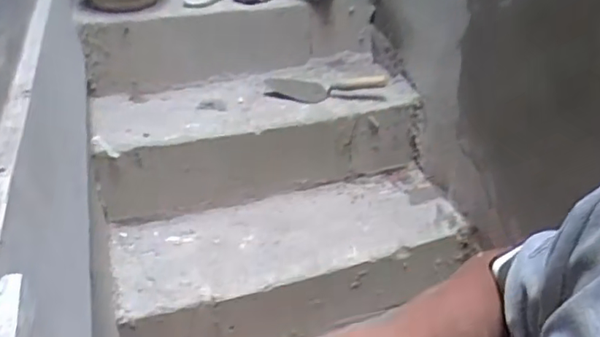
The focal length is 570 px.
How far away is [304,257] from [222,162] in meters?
0.307

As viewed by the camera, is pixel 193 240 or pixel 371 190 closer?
pixel 193 240

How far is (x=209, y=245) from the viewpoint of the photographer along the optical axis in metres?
1.316

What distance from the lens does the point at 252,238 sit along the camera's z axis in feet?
4.472

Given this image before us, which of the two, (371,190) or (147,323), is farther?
(371,190)

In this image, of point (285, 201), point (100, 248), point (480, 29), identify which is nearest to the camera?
point (480, 29)

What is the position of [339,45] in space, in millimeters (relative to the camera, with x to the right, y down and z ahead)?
(117, -363, 1689)

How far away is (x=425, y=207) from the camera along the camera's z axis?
146.9 centimetres

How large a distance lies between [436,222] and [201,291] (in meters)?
0.585

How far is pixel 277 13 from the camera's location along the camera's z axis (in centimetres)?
160.4

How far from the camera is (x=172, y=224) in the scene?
1.371 metres

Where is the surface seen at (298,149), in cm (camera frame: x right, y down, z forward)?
(-0.5, -4.9, 144.8)

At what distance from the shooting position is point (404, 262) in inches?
52.73

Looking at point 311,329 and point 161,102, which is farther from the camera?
point 161,102

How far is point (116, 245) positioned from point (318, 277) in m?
0.470

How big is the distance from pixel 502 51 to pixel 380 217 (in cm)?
52.0

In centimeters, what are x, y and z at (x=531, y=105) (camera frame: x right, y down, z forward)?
(45.2, -12.3, 111.5)

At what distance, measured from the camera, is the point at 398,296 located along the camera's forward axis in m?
1.380

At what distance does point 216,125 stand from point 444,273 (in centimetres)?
66.3

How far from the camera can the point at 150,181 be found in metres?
1.323

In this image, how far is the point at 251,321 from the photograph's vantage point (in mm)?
1254

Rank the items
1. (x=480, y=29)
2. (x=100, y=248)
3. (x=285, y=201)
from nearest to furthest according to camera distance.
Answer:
(x=480, y=29) → (x=100, y=248) → (x=285, y=201)

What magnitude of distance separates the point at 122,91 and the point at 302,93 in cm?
46.6
